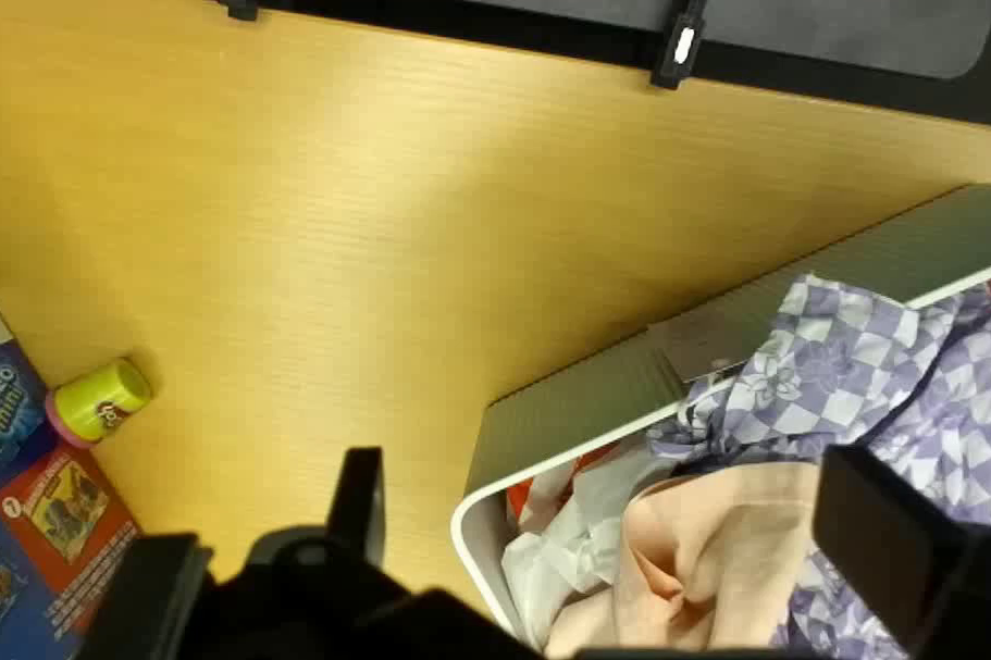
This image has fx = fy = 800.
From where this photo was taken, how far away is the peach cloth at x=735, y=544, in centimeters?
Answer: 37.1 centimeters from the camera.
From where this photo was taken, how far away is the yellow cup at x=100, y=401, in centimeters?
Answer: 56.3 centimeters from the camera.
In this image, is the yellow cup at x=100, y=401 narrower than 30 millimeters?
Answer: no
